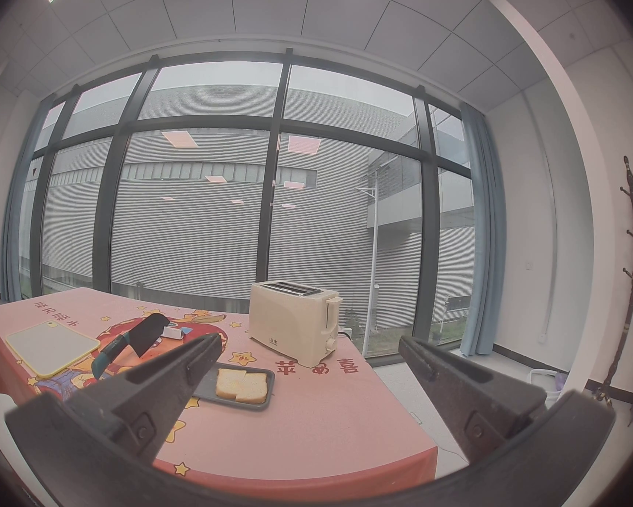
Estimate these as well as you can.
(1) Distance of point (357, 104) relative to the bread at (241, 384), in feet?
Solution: 6.8 ft.
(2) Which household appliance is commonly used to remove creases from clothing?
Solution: A clothes iron.
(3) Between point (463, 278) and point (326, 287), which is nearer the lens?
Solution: Point (326, 287).
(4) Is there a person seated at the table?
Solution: No, there is no person seated at the table.
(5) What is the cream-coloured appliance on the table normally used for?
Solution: It is normally used for toasting slices of bread.
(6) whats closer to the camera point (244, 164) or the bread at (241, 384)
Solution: The bread at (241, 384).
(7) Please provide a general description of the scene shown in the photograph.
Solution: The photograph shows a room with large windows that look out on a grey building. A table with a pink and red patterned cloth holds a cream-coloured toaster, slices of bread on a dark tray, and a pale board. Two dark gripper jaws extend into the foreground.
